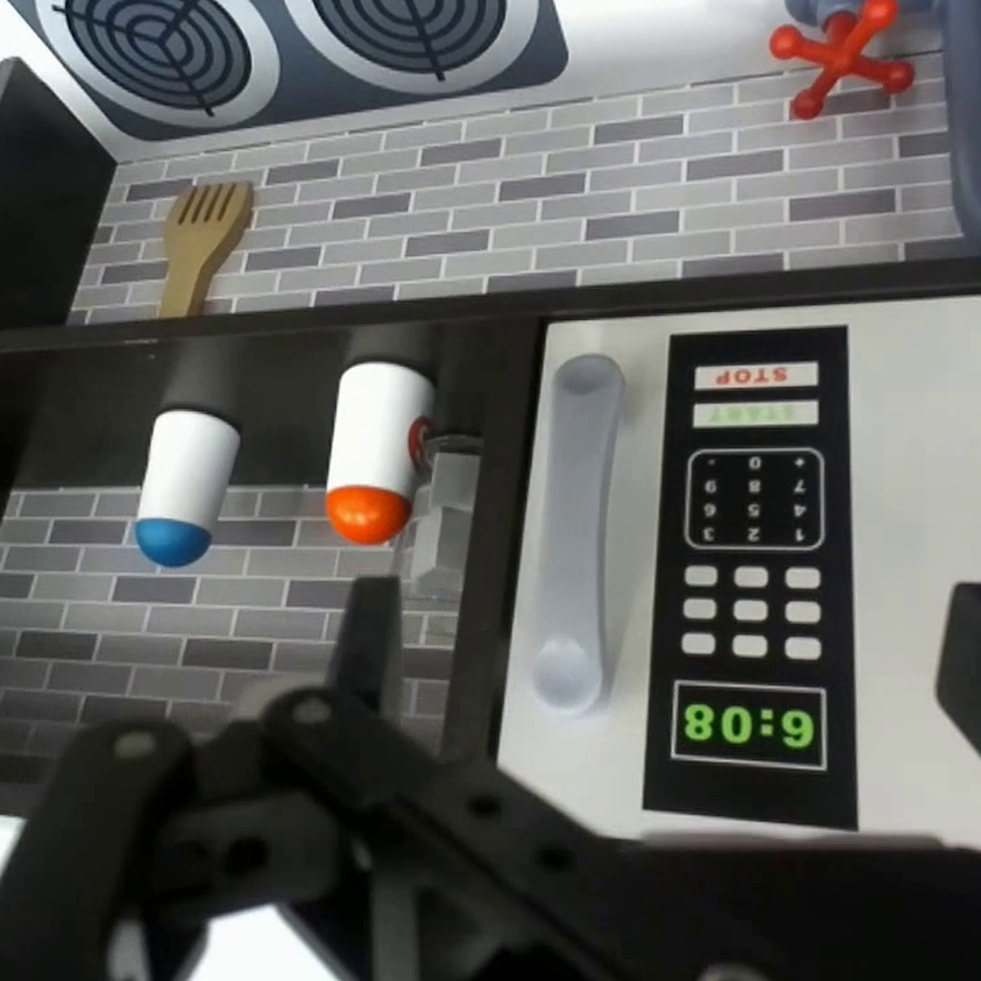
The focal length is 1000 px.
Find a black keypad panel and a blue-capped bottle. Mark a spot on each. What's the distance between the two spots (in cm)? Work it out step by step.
Black keypad panel: pixel (750, 803), depth ≈ 23.3 cm
Blue-capped bottle: pixel (188, 470), depth ≈ 38.2 cm
Difference in the image plane ≈ 19.4 cm
Depth difference = 38.2 - 23.3 = 14.9 cm
Total distance = sqrt(difference in the image plane^2 + depth difference^2) = sqrt(19.4^2 + 14.9^2) = 24.5 cm
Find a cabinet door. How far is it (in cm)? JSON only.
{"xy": [921, 478], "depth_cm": 25.0}
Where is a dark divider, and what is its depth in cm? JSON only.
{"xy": [506, 544], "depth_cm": 27.4}
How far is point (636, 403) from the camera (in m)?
0.281
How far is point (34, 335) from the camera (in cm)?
36.2
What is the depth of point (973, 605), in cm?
15.1
